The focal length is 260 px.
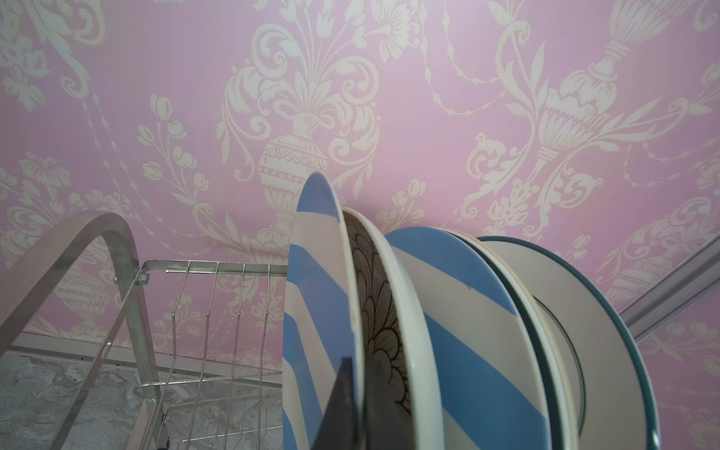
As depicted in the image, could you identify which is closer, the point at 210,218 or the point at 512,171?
the point at 512,171

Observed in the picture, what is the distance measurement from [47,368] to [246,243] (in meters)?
0.379

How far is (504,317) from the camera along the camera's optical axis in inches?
5.01

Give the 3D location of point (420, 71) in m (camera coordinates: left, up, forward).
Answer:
(-0.061, 0.144, 0.264)

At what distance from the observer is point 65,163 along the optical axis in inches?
11.98

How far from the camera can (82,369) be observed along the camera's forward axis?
0.424 m

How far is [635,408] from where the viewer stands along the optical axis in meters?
0.144

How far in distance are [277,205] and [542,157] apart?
1.078 feet

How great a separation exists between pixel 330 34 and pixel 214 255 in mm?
308

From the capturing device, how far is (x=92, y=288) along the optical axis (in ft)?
1.330

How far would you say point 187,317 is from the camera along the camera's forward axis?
0.444m

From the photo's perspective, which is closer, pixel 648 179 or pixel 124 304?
pixel 124 304

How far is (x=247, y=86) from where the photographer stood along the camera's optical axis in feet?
0.876

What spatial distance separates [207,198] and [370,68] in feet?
0.798

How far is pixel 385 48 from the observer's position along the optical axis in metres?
0.253

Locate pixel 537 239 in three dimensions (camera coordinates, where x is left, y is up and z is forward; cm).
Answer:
(-25.4, -1.8, 38.0)

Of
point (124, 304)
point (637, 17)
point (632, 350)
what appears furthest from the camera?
point (637, 17)
